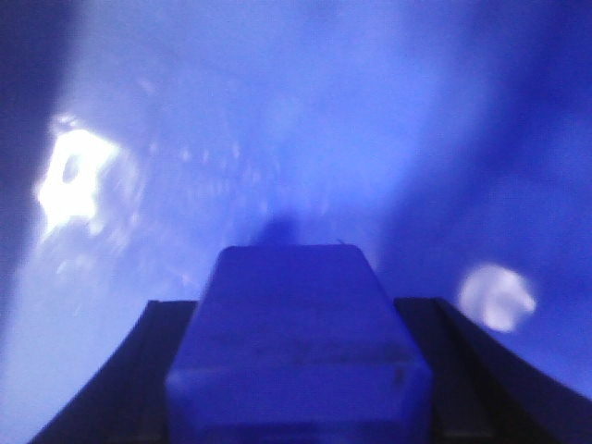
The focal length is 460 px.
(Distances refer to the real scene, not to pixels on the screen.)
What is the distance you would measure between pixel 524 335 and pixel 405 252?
0.194 feet

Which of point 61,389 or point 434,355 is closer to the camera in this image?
point 434,355

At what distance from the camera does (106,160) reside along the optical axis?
6.49 inches

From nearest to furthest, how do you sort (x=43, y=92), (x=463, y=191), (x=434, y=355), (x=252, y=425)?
(x=252, y=425) < (x=434, y=355) < (x=43, y=92) < (x=463, y=191)

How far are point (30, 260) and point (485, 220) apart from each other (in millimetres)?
171

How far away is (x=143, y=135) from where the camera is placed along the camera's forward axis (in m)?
0.16

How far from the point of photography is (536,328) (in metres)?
0.18

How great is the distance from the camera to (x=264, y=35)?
160mm

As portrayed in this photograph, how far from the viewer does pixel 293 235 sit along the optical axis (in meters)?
0.18

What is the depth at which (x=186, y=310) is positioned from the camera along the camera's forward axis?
0.332ft

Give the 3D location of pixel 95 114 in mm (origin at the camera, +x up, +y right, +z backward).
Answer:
(32, -70, -161)

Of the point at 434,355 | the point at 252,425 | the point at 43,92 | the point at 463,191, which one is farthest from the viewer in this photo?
the point at 463,191

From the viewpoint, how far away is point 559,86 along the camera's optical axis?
169 mm

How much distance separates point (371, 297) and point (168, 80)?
11.0 cm

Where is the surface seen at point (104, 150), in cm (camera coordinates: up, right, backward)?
(2.0, -6.8, -16.4)

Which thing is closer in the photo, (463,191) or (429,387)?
(429,387)

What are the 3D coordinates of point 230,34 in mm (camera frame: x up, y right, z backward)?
(59, -23, -159)

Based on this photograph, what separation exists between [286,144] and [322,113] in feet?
0.06

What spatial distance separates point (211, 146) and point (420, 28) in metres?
0.09

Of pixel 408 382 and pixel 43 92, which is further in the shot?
pixel 43 92

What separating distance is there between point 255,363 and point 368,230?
11.2 centimetres

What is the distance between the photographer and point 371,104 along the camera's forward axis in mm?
168

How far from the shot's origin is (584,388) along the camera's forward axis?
0.599 ft
